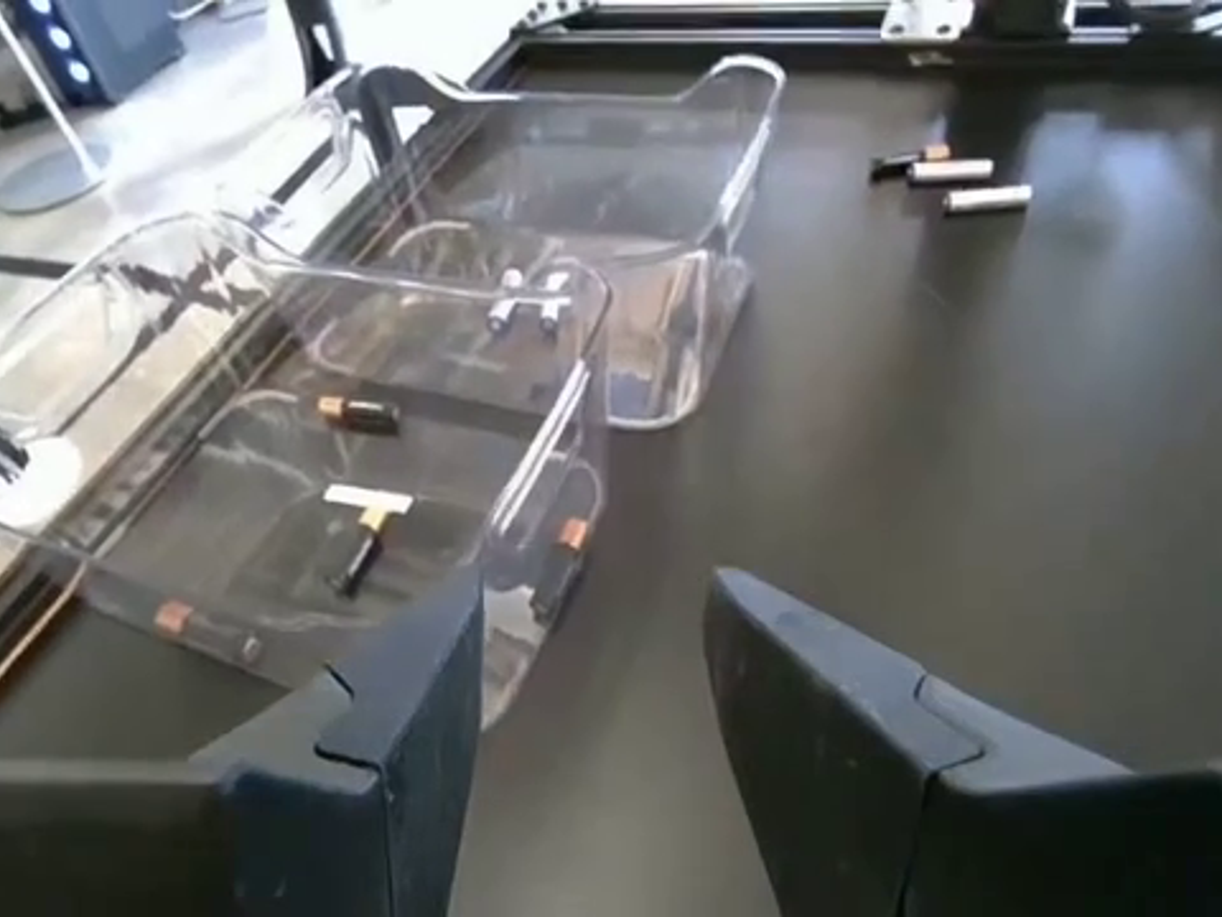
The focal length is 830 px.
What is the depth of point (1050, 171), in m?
0.467
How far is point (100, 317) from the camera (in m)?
0.388
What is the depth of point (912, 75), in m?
0.565
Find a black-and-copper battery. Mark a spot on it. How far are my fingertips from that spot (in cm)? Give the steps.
Where the fingertips would meet: at (598, 610), depth ≈ 11.0 cm
Black-and-copper battery: at (561, 564), depth ≈ 33.5 cm
Ahead = object depth − fingertip depth = 33.5 − 11.0 = 22.5 cm
Right of the fingertips ≈ 0.6 cm
Down from the fingertips ≈ 2.1 cm
Distance = √(ahead² + right² + down²) = √(22.5² + 0.6² + 2.1²) = 22.6 cm
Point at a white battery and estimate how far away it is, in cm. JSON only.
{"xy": [958, 169], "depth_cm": 47.3}
